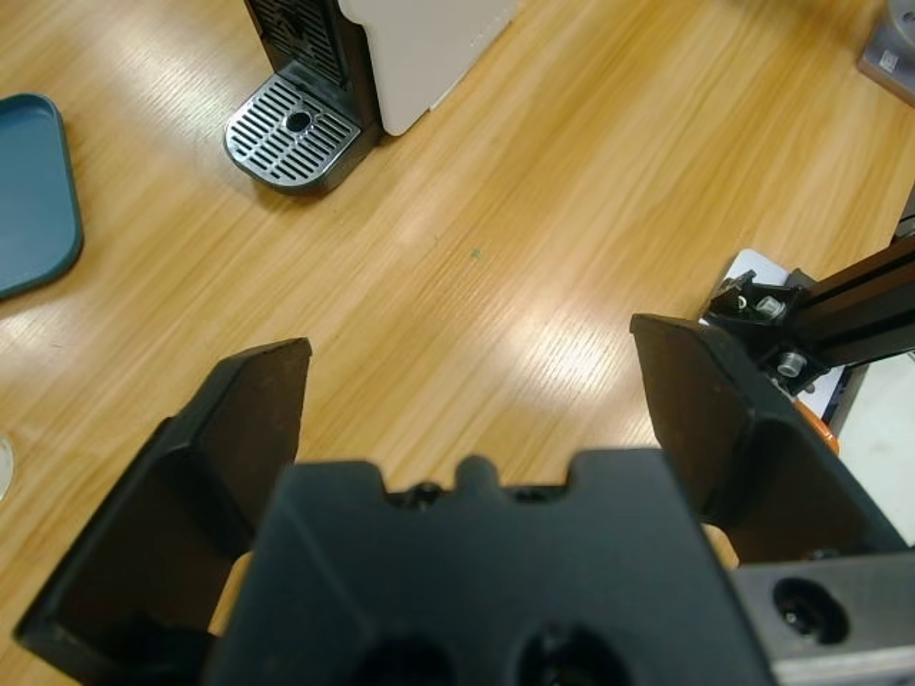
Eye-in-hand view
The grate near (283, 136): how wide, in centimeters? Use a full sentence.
A grasp on the grate near (283, 136) requires a jaw opening of about 8.1 centimeters.
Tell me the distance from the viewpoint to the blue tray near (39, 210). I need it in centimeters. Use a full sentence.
The blue tray near (39, 210) is at a depth of 30.9 centimeters.
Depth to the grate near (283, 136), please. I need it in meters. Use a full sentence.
The camera is separated from the grate near (283, 136) by 0.307 meters.
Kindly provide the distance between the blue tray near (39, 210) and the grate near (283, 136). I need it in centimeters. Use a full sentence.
As the crow flies, the blue tray near (39, 210) to the grate near (283, 136) is 19.5 centimeters.
